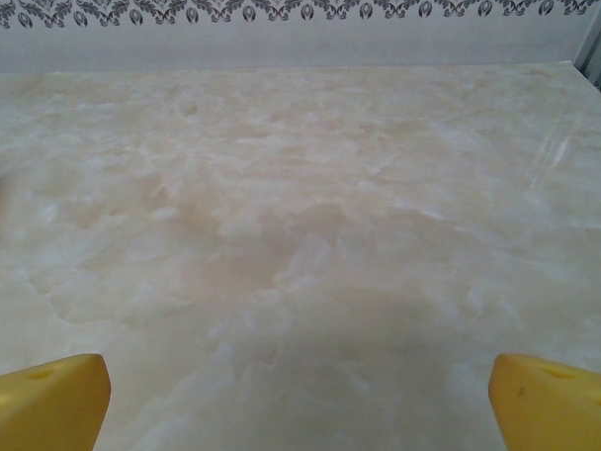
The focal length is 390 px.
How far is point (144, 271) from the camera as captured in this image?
226mm

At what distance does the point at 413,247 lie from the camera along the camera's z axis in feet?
0.765

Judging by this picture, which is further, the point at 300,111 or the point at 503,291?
the point at 300,111

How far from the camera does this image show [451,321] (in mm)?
199

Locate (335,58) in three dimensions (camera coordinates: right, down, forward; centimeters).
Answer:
(3.9, -18.4, 43.0)

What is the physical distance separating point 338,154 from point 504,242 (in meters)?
0.131

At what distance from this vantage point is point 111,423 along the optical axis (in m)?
0.169

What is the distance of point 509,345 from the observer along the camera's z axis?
18.8 cm

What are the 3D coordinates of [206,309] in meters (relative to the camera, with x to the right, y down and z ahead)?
(-0.051, 0.045, 0.208)

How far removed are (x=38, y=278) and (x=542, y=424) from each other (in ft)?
0.823

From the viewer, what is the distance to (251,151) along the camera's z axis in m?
0.304

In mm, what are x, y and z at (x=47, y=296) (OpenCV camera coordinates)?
(-142, 40, 216)

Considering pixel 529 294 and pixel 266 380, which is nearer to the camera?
pixel 266 380

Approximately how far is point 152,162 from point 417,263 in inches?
8.20

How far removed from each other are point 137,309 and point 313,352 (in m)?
0.098

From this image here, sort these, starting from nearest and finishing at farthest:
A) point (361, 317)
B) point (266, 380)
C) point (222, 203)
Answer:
1. point (266, 380)
2. point (361, 317)
3. point (222, 203)

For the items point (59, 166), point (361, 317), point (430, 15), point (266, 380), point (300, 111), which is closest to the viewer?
point (266, 380)

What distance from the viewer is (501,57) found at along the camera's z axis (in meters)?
0.425

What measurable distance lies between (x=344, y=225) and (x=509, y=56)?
1.066 ft

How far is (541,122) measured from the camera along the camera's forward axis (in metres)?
0.322

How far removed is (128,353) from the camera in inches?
7.54

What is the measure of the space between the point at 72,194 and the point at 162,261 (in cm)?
10.2

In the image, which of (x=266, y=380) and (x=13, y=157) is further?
(x=13, y=157)
